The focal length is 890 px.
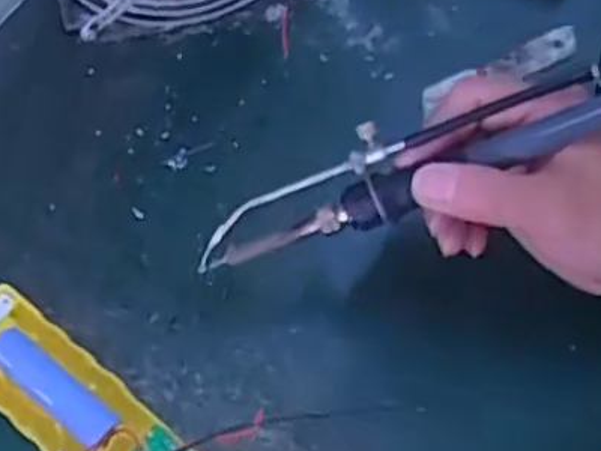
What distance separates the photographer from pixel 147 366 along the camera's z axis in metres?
0.404

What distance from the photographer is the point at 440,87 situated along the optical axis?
47.9 centimetres

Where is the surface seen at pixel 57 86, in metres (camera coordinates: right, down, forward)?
(-0.131, -0.074, 0.461)

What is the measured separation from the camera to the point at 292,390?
40.6 cm

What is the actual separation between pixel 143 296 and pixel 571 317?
0.198 meters

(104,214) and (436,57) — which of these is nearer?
(104,214)

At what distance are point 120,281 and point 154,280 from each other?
0.052ft

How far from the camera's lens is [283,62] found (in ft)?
1.566

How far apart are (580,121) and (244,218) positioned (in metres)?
0.139

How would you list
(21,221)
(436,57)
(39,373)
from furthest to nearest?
(436,57) > (21,221) > (39,373)

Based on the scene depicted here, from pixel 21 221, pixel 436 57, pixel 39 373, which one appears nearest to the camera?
pixel 39 373

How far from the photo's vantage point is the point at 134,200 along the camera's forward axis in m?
0.436

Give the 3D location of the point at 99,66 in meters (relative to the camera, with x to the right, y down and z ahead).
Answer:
(-0.109, -0.086, 0.469)

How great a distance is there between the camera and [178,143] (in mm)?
452

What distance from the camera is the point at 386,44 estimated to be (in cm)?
48.7

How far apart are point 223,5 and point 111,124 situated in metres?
0.091

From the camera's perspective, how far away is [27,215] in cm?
43.0

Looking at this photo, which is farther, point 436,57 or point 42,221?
point 436,57

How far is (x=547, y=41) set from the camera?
496 millimetres

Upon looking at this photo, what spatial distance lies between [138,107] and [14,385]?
0.163 metres

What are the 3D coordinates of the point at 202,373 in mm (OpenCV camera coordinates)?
(-45, 66, 405)

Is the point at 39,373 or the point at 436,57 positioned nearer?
the point at 39,373

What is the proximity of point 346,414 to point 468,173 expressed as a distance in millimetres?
126
